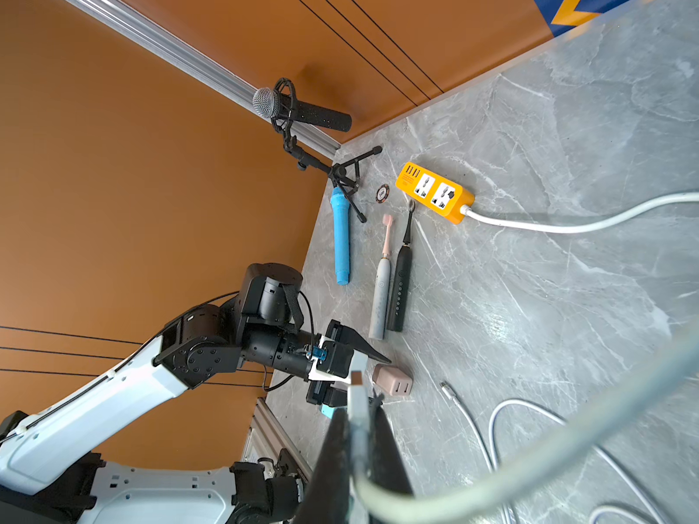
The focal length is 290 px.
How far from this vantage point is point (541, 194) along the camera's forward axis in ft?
1.165

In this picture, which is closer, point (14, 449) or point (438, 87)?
point (14, 449)

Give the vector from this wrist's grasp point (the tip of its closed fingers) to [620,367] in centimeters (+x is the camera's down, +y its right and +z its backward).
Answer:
(4.0, 24.1, -16.2)

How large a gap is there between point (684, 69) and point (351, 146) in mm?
643

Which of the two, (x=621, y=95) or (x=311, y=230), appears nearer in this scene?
(x=621, y=95)

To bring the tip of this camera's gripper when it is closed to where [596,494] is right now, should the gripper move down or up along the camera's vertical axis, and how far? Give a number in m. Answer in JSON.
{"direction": "down", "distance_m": 0.139}

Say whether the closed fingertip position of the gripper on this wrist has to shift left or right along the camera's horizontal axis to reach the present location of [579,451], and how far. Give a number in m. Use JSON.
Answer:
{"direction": "right", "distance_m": 0.206}

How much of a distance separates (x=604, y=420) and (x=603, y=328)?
0.251 ft

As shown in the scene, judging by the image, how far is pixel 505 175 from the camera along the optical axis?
1.317ft

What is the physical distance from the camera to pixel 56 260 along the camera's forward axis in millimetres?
612

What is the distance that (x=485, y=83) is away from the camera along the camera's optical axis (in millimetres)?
475

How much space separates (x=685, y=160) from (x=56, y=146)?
96.2 cm

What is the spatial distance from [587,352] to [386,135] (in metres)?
0.556

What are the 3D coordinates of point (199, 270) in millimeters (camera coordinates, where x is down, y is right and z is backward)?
(20, -376, -755)

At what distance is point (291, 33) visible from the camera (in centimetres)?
56.0

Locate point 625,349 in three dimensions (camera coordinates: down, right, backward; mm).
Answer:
(74, 250, -258)

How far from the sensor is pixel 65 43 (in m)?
0.595

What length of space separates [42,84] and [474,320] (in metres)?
0.877

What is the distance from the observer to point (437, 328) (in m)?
0.427

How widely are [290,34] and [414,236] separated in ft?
1.418

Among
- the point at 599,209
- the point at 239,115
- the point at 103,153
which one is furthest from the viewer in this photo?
the point at 239,115

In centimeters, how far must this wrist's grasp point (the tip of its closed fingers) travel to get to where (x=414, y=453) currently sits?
37.6

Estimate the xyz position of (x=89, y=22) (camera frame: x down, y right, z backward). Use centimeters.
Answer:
(-46.1, -53.3, -61.2)

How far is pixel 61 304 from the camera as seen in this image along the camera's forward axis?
2.039ft

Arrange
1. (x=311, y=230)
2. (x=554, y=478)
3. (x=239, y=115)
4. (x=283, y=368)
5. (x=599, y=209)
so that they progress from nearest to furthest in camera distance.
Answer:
(x=554, y=478), (x=599, y=209), (x=283, y=368), (x=239, y=115), (x=311, y=230)

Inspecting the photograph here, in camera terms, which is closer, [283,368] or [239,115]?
[283,368]

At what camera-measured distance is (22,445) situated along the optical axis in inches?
12.62
